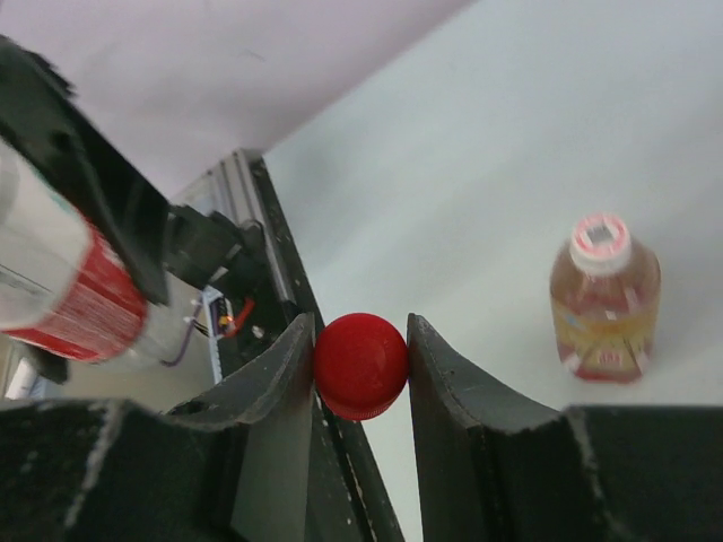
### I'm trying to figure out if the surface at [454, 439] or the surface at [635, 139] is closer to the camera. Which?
The surface at [454, 439] sits closer.

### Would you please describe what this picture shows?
A dark two-fingered gripper holds a round red object near a pale surface where a small capped bottle stands, with blurry equipment and a red-and-white object off to the left.

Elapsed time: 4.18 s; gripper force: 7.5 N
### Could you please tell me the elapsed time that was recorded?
4.18 s

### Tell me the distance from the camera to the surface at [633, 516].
The surface at [633, 516] sits about 30 mm away.

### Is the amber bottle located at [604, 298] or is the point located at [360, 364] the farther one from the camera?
I'd go with the amber bottle.

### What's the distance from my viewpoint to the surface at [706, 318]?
354 mm.

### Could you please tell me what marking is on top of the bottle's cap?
A pinkish-red patch

